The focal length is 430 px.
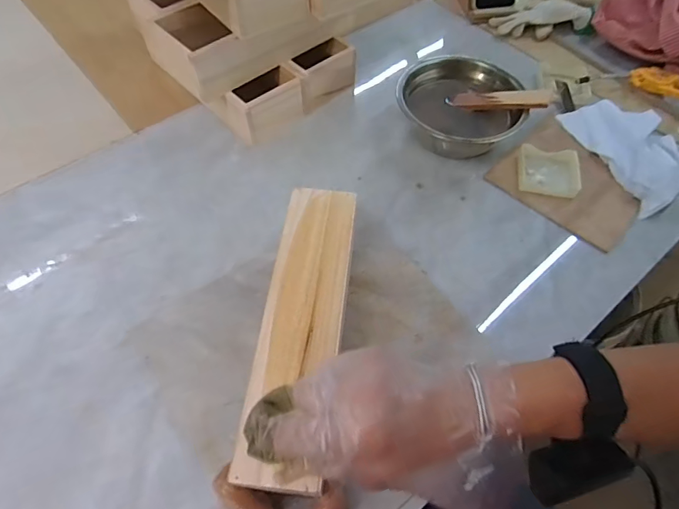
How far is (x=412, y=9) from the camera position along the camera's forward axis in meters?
0.810

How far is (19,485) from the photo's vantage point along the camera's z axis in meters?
0.385

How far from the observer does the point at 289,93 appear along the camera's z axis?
2.019ft

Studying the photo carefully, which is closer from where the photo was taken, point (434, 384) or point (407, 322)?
point (434, 384)

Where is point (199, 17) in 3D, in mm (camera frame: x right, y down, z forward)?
(-178, -301, 576)

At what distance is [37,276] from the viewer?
49.8 centimetres

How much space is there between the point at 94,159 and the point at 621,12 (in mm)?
879

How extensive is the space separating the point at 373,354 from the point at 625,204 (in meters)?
0.474

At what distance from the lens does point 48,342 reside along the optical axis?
1.514 ft

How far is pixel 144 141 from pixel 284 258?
1.226 feet

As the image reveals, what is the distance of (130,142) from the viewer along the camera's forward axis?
2.087 ft

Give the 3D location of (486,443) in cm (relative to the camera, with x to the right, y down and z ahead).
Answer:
(9.1, 11.7, 26.1)

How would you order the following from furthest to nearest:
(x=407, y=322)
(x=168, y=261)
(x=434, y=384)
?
(x=168, y=261) → (x=407, y=322) → (x=434, y=384)

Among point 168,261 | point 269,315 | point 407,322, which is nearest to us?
point 269,315

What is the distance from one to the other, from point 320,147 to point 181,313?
1.009 feet

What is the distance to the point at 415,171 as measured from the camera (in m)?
0.607

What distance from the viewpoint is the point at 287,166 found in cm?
61.0

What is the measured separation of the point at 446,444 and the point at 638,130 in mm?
573

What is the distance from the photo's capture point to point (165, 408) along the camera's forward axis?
419 millimetres

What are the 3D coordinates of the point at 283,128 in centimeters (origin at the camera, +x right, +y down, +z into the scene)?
(-8.0, -18.1, 64.2)

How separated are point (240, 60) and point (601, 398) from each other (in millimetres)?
532

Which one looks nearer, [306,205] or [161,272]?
[306,205]
